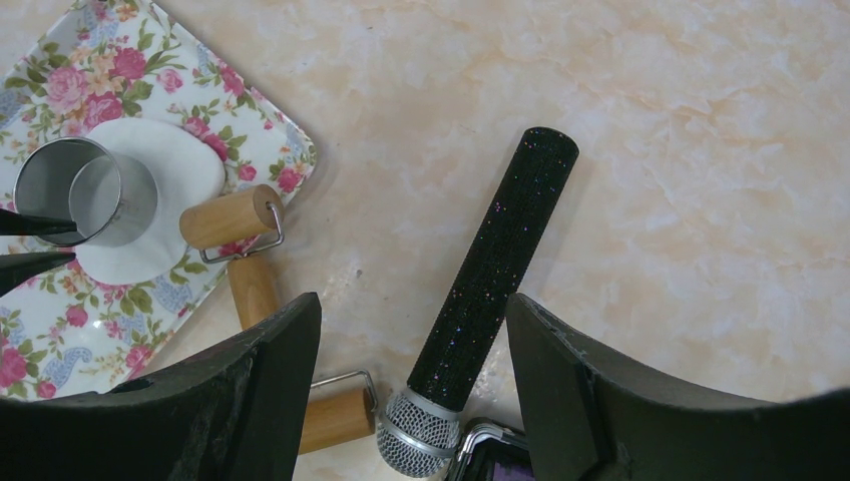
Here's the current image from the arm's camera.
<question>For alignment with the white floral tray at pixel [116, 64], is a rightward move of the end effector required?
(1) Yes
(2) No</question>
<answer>2</answer>
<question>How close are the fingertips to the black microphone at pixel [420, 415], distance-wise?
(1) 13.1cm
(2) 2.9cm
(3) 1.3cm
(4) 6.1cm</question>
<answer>1</answer>
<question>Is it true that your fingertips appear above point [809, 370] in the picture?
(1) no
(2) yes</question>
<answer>2</answer>
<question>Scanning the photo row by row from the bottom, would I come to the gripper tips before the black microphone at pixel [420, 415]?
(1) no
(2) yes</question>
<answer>1</answer>
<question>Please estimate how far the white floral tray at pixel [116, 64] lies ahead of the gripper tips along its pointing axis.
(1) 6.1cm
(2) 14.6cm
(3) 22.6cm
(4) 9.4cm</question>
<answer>3</answer>
